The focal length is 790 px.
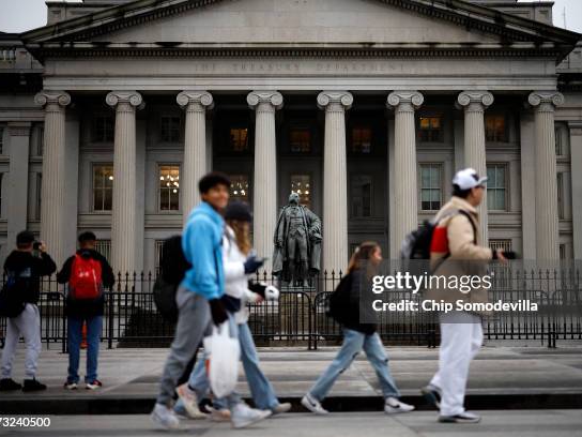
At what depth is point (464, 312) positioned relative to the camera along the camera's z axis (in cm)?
738

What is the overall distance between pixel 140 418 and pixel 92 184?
3640 centimetres

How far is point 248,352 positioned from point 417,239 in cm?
199

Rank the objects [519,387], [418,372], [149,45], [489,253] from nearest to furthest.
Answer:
[489,253] → [519,387] → [418,372] → [149,45]

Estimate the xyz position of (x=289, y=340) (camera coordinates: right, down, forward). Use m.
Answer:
(-0.04, 3.11, 20.33)

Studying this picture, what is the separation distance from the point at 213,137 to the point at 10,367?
35293 millimetres

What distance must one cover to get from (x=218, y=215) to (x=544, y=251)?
34452 mm

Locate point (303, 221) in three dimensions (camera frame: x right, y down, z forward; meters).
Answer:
(0.33, 0.07, 21.53)

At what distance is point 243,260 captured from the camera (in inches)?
307

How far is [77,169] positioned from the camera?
43.0 meters

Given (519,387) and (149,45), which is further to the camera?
(149,45)

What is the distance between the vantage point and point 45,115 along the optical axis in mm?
40655

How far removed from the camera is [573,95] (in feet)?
151

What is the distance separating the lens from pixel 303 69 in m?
40.1

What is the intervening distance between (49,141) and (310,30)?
1420 centimetres

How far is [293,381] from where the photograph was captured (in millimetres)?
10743

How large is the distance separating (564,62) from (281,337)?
106 feet

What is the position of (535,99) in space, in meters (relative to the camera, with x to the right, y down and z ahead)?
(12.37, -6.03, 40.04)

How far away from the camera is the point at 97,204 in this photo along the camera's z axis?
43.4 metres

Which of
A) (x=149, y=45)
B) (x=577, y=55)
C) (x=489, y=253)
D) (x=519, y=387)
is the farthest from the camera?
(x=577, y=55)

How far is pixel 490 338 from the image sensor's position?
21514mm

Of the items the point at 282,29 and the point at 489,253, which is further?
the point at 282,29
